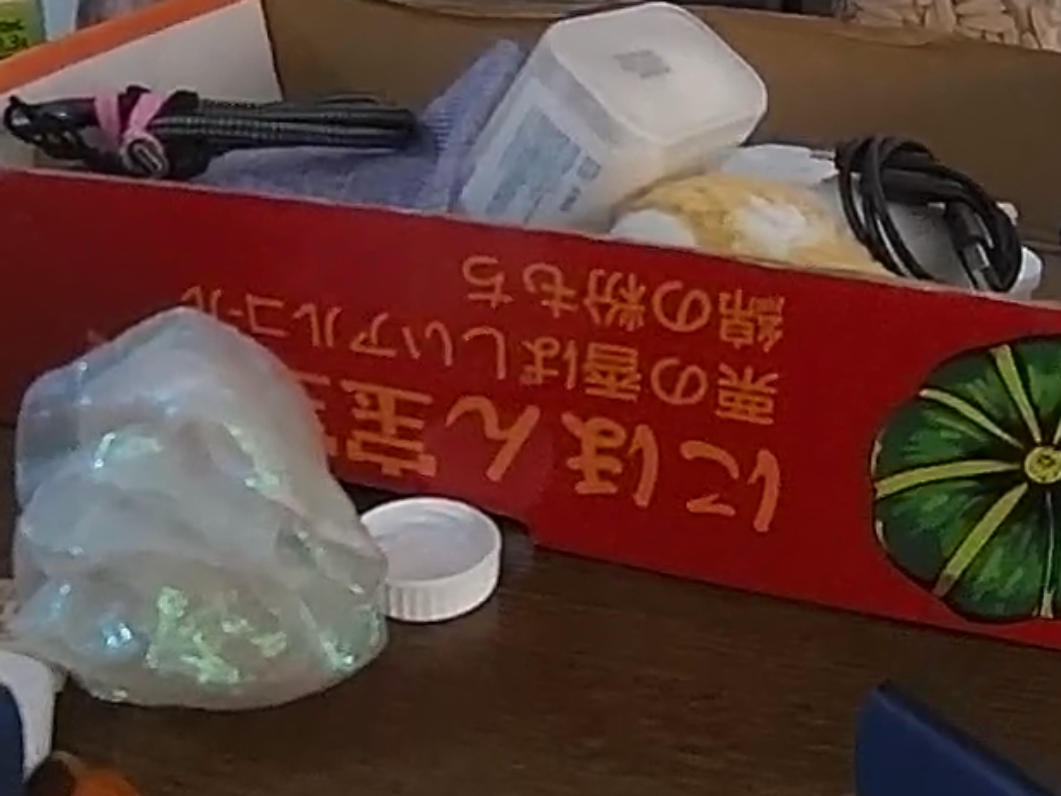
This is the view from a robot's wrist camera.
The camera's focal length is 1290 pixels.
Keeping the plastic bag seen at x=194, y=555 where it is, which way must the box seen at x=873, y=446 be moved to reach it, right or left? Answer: Left
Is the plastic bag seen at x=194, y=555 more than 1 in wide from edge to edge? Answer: Yes
